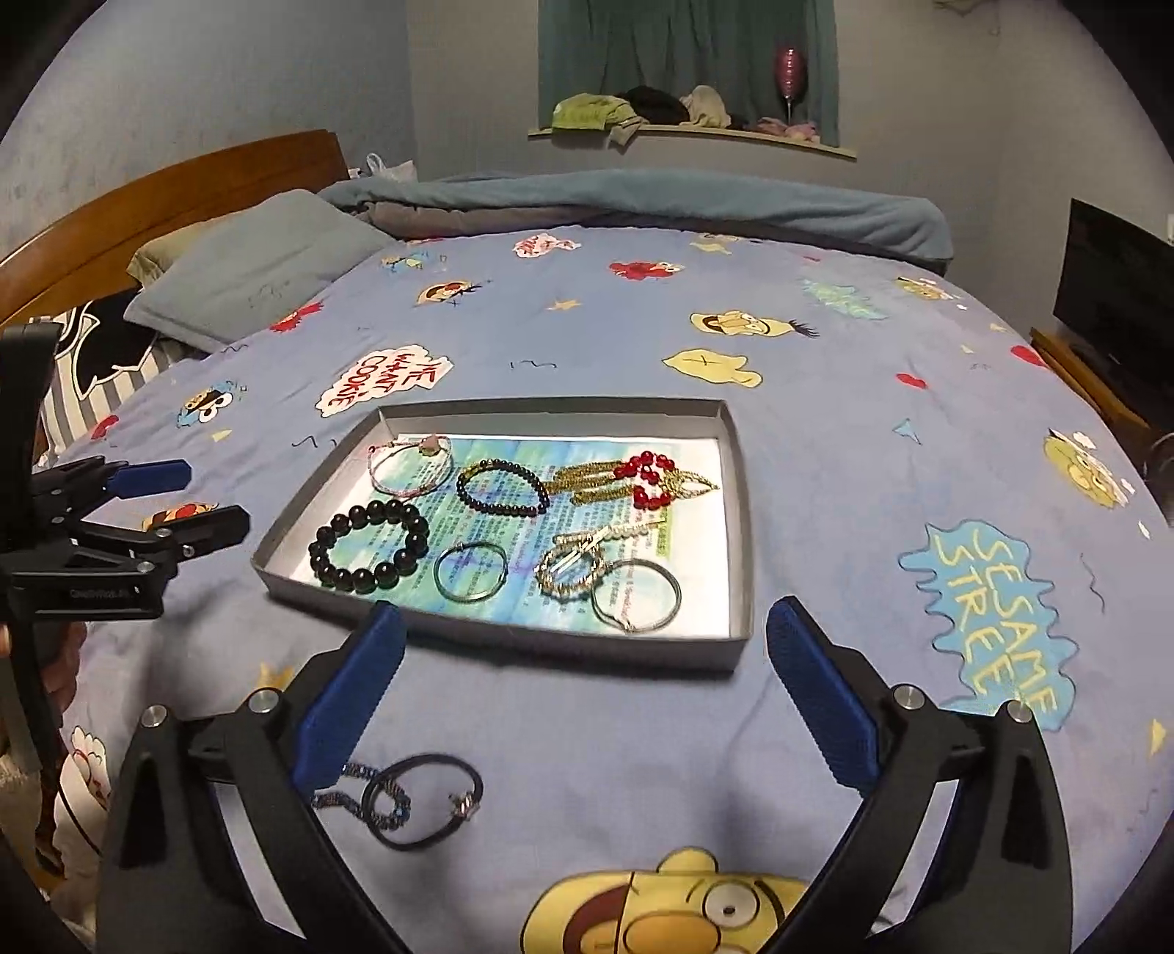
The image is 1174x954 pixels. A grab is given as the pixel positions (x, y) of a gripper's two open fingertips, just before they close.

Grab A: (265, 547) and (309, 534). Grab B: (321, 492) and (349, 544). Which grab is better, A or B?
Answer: A

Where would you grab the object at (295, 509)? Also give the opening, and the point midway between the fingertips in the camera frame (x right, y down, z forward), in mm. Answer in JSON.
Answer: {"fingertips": [[307, 471], [328, 514]], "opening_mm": 68, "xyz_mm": [-202, 8, 303]}

